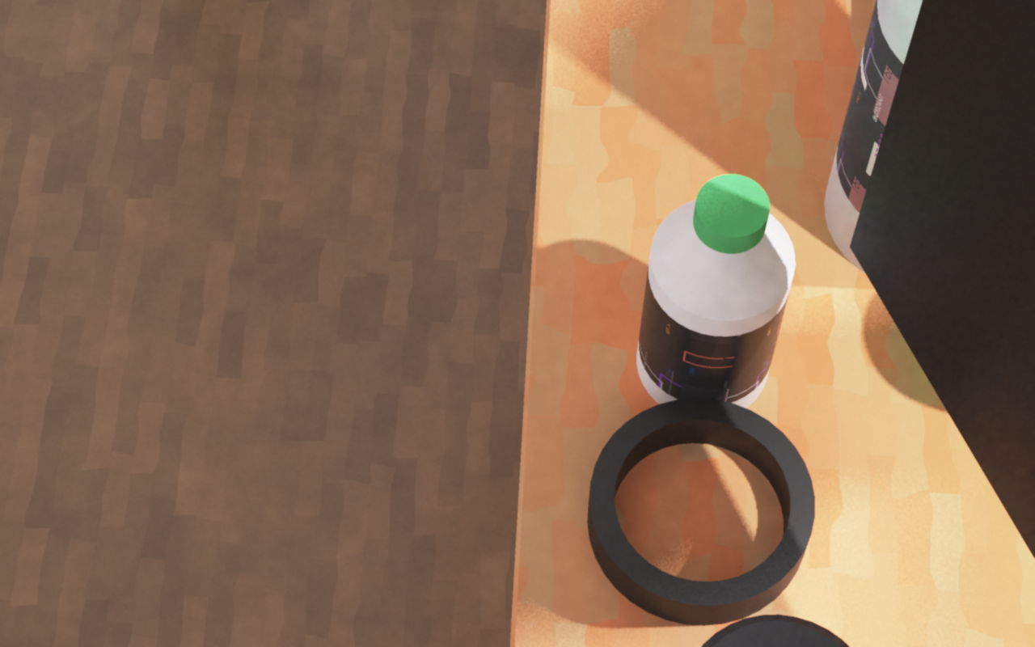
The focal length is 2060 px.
**Question:** I need to know which of the spot at (250, 330) and the bottle at (715, 295) is farther from the camera. Answer in JSON.
**Answer:** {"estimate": "spot at (250, 330)"}

**Question:** I need to know which of the spot at (513, 124) and the spot at (760, 416) is farther from the camera. Answer in JSON.
**Answer:** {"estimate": "spot at (513, 124)"}

**Question:** I need to know which of the spot at (1028, 52) and the spot at (958, 403) is farther from the camera. Answer in JSON.
**Answer:** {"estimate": "spot at (958, 403)"}

**Question:** I need to know which of the spot at (280, 289) and the spot at (869, 128) is farther from the camera. Answer in JSON.
**Answer:** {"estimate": "spot at (280, 289)"}

**Question:** How distant is the bottle at (715, 295) from the spot at (250, 330), in mm? Answer in JSON.
**Answer:** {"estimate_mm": 1228}

**Question:** how far is the spot at (280, 289) from the spot at (1028, 52) in real life
Use mm. Answer in JSON.
**Answer:** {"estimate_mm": 1483}

